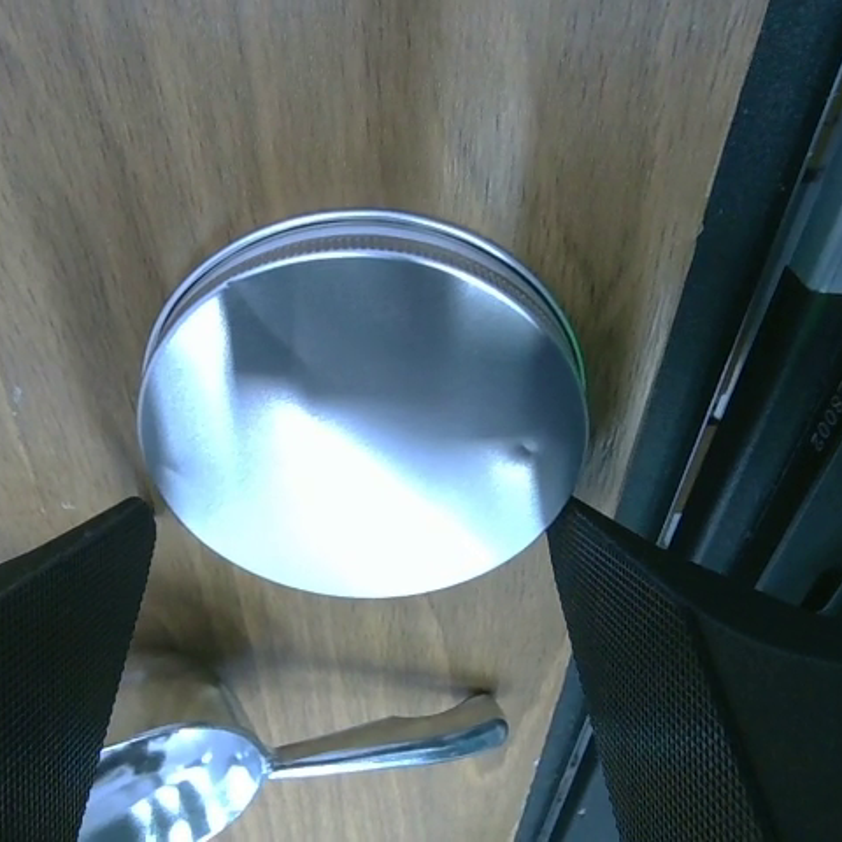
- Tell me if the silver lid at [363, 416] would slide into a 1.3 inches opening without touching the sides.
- No
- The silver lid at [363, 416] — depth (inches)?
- Roughly 4.7 inches.
